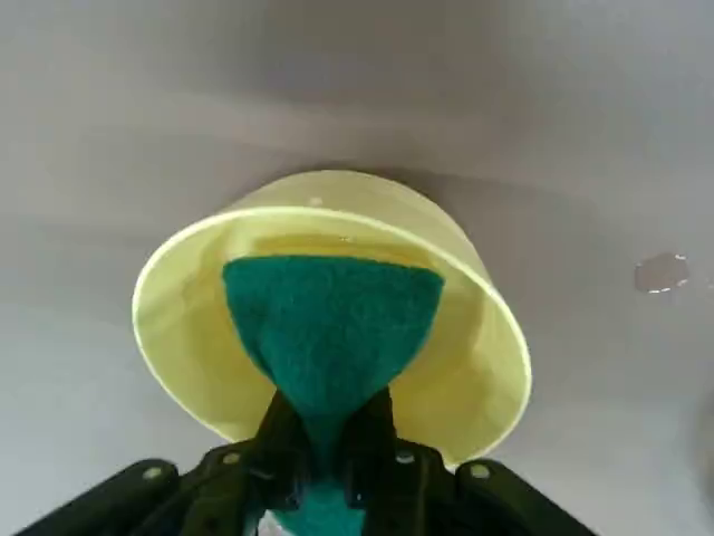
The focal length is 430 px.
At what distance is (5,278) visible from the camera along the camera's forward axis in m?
0.19

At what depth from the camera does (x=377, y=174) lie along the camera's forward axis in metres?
0.14

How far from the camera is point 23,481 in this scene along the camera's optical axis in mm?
301

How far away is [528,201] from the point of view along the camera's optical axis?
14.0 centimetres

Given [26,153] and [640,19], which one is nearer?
[640,19]

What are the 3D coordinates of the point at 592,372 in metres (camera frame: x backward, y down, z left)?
(-0.175, 0.041, -0.095)

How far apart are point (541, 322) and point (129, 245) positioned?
0.17m

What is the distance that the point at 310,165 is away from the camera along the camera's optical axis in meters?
0.14

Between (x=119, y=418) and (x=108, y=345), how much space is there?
0.06 metres

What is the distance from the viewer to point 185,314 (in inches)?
5.68

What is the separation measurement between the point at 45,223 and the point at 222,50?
10.8cm

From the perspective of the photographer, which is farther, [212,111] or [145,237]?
[145,237]

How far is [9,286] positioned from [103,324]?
44 mm

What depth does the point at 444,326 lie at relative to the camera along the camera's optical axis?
0.521ft

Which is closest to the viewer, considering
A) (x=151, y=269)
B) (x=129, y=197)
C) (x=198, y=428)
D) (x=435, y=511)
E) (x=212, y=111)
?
(x=435, y=511)

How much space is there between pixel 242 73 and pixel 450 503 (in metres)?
0.13

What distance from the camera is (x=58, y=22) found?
5.12 inches

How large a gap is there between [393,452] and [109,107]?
14.0cm

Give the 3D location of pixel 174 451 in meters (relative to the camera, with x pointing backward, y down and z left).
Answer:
(-0.252, 0.105, 0.109)

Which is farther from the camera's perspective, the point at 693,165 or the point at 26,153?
the point at 26,153

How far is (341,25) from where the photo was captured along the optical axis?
0.12 m

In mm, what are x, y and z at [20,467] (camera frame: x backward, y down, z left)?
(-290, 132, 230)

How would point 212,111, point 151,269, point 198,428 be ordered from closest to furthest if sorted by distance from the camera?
point 151,269 < point 212,111 < point 198,428
